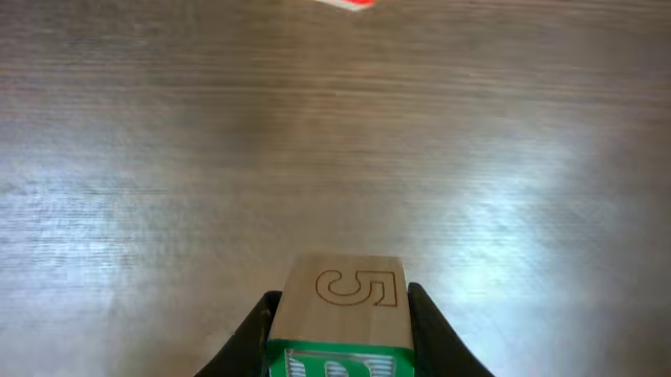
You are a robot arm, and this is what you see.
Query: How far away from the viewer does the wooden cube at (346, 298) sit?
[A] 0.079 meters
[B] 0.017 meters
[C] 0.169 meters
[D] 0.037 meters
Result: [A]
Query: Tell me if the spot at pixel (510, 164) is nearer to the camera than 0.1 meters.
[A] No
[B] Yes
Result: [A]
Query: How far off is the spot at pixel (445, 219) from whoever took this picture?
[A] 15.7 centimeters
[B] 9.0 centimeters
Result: [A]
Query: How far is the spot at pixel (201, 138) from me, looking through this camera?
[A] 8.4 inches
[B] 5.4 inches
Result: [B]
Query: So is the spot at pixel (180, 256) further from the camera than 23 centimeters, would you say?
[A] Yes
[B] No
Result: [B]
